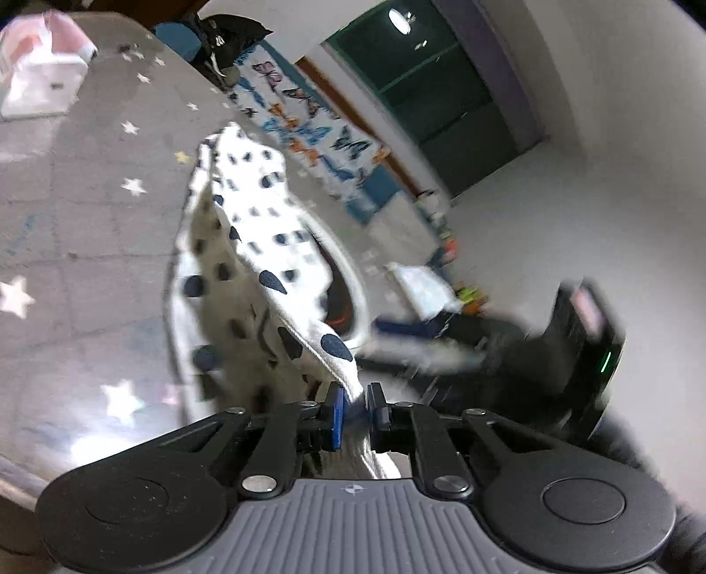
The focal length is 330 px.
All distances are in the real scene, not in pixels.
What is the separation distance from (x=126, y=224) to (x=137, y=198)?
3.8 cm

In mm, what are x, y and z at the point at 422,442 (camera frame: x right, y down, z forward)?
(16, 33, 76)

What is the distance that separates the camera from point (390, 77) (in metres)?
2.38

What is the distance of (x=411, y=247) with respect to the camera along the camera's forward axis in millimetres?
2470

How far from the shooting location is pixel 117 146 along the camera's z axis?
24.7 cm

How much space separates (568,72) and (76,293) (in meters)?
3.15

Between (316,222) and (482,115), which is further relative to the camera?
(482,115)

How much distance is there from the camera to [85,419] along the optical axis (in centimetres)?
13.5

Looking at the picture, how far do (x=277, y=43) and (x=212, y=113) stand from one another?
1.77m

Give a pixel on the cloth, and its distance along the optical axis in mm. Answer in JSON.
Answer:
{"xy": [265, 247], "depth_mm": 364}

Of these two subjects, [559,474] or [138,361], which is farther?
[138,361]

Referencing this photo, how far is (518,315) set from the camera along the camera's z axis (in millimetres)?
2202

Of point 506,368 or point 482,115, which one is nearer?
point 506,368

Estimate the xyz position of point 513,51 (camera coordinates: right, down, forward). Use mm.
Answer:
(1458, -2381, 2096)

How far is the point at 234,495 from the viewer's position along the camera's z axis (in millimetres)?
54

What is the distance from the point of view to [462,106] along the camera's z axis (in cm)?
260.4

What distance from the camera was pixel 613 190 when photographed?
203.1cm

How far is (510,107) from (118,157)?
136.65 inches
